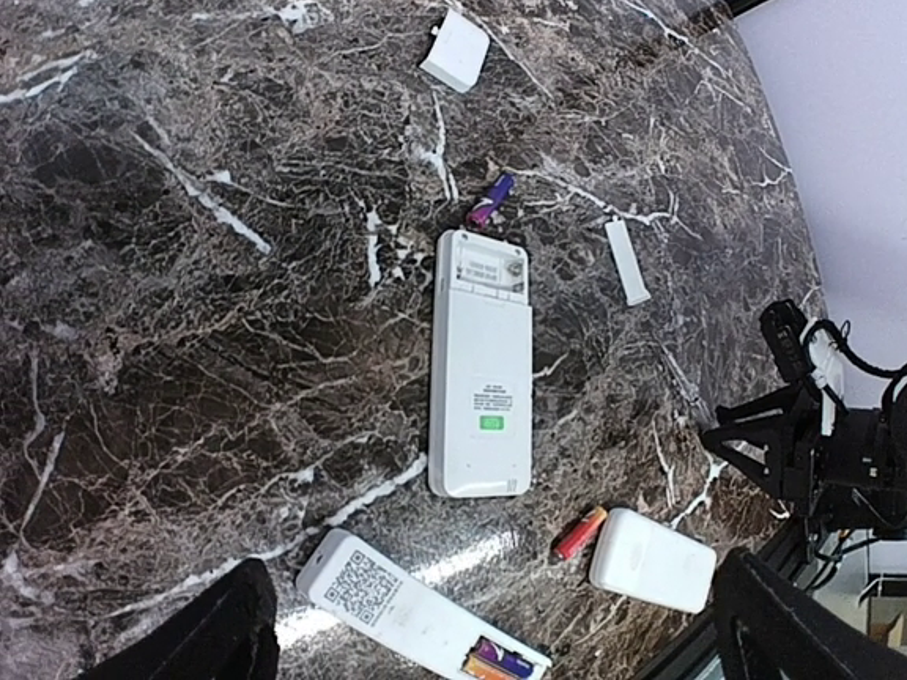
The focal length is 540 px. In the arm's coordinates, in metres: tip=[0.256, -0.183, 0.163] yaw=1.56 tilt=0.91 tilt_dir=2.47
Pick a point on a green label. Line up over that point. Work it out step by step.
Green label: at (488, 421)
Spot straight below the gripper: (275, 505)
Offset right in the image ≈ 0.102 m
Offset up in the image ≈ 0.040 m
Image right, in the arm's axes = (cos(yaw), sin(yaw)) = (cos(1.56), sin(1.56)) = (0.011, 1.000)
Image up, in the arm's axes = (-sin(yaw), cos(yaw)) = (-1.000, 0.011)
Move = offset right × image right + offset up × image up = 0.102 × (0.011, 1.000) + 0.040 × (-1.000, 0.011) = (-0.039, 0.102) m
Goal = tip + move = (0.256, -0.183) + (-0.039, 0.102) = (0.217, -0.081) m
Length of the move = √((-0.039)² + 0.102²) = 0.109 m
Lined up before the move (within 0.02 m)? 0.109 ≥ 0.02, so no
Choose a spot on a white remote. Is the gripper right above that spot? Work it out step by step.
White remote: at (345, 578)
Spot straight below the gripper: (275, 505)
Offset right in the image ≈ 0.024 m
Offset up in the image ≈ -0.030 m
Image right, in the arm's axes = (cos(yaw), sin(yaw)) = (cos(1.56), sin(1.56)) = (0.011, 1.000)
Image up, in the arm's axes = (-sin(yaw), cos(yaw)) = (-1.000, 0.011)
Move = offset right × image right + offset up × image up = 0.024 × (0.011, 1.000) + (-0.030) × (-1.000, 0.011) = (0.030, 0.024) m
Goal = tip + move = (0.256, -0.183) + (0.030, 0.024) = (0.286, -0.159) m
Length of the move = √(0.030² + 0.024²) = 0.038 m
Lined up (within 0.02 m)? 0.038 ≥ 0.02, so no
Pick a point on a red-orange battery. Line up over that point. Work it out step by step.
Red-orange battery: at (586, 529)
Spot straight below the gripper: (275, 505)
Offset right in the image ≈ 0.180 m
Offset up in the image ≈ -0.026 m
Image right, in the arm's axes = (cos(yaw), sin(yaw)) = (cos(1.56), sin(1.56)) = (0.011, 1.000)
Image up, in the arm's axes = (-sin(yaw), cos(yaw)) = (-1.000, 0.011)
Move = offset right × image right + offset up × image up = 0.180 × (0.011, 1.000) + (-0.026) × (-1.000, 0.011) = (0.028, 0.180) m
Goal = tip + move = (0.256, -0.183) + (0.028, 0.180) = (0.284, -0.003) m
Length of the move = √(0.028² + 0.180²) = 0.182 m
Lined up before the move (within 0.02 m)? 0.182 ≥ 0.02, so no
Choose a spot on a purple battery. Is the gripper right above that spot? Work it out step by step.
Purple battery: at (477, 216)
Spot straight below the gripper: (275, 505)
Offset right in the image ≈ 0.101 m
Offset up in the image ≈ 0.151 m
Image right, in the arm's axes = (cos(yaw), sin(yaw)) = (cos(1.56), sin(1.56)) = (0.011, 1.000)
Image up, in the arm's axes = (-sin(yaw), cos(yaw)) = (-1.000, 0.011)
Move = offset right × image right + offset up × image up = 0.101 × (0.011, 1.000) + 0.151 × (-1.000, 0.011) = (-0.150, 0.103) m
Goal = tip + move = (0.256, -0.183) + (-0.150, 0.103) = (0.106, -0.080) m
Length of the move = √((-0.150)² + 0.103²) = 0.182 m
Lined up (within 0.02 m)? 0.182 ≥ 0.02, so no
